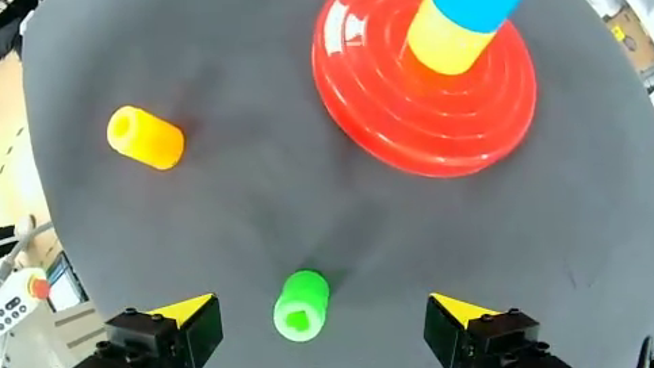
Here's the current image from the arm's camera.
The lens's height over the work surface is 0.176 m.
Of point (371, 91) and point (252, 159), point (252, 159) is lower.
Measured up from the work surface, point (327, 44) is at 0.021 m.
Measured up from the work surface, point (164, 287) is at 0.000 m.
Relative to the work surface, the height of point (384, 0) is 0.021 m.
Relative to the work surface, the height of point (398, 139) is 0.022 m.
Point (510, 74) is 0.021 m above the work surface.
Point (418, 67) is 0.023 m above the work surface.
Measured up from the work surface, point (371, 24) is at 0.022 m.
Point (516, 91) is 0.020 m above the work surface.
